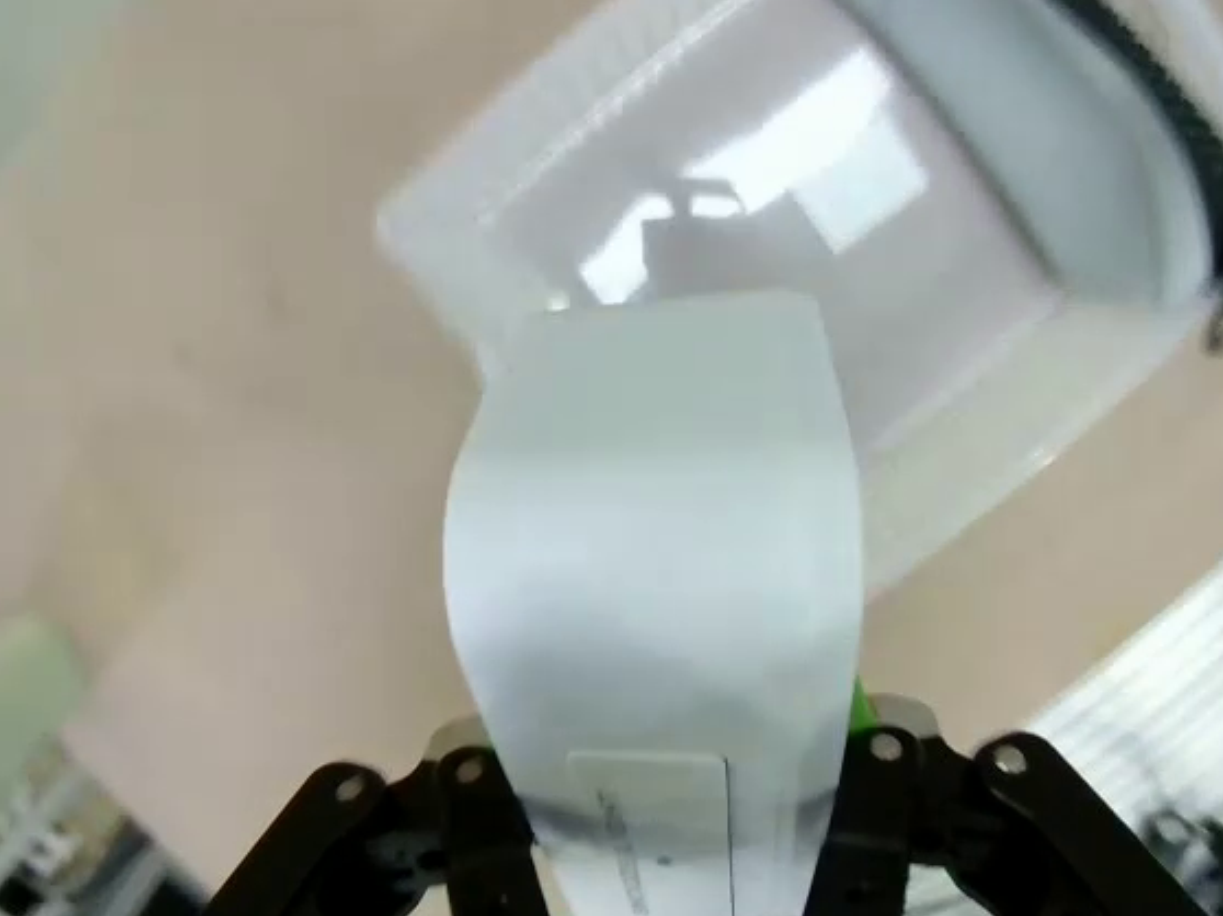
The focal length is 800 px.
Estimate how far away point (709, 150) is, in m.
0.312
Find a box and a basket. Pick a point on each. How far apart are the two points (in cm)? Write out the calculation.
Box: pixel (658, 546), depth ≈ 7.9 cm
Basket: pixel (577, 191), depth ≈ 31.9 cm
Difference across the image ≈ 11.1 cm
Depth difference = 31.9 − 7.9 = 24.0 cm
Straight-line distance = √(difference across the image² + depth difference²) = √(11.1² + 24.0²) = 26.4 cm
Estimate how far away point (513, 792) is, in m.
0.100
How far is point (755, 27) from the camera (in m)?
0.298
